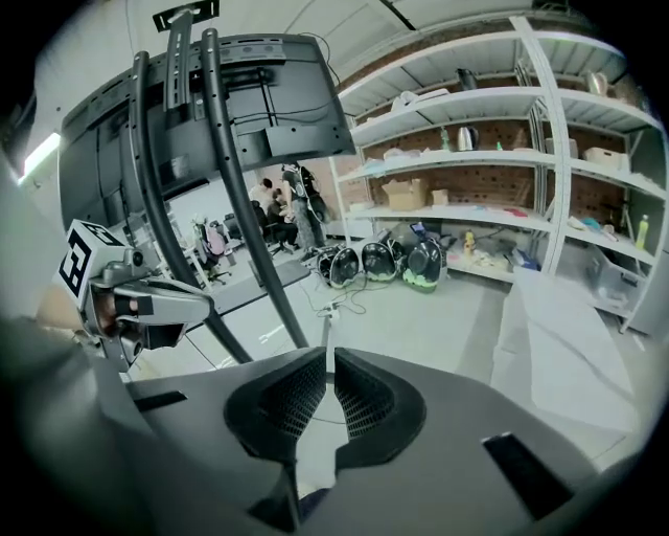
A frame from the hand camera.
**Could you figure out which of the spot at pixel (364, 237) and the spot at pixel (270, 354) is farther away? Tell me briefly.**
the spot at pixel (364, 237)

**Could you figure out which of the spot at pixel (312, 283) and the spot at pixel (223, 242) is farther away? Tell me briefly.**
the spot at pixel (223, 242)

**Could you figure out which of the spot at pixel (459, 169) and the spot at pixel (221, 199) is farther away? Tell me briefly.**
the spot at pixel (221, 199)

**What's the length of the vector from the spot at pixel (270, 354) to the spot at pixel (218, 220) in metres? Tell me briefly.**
Approximately 5.49 meters.

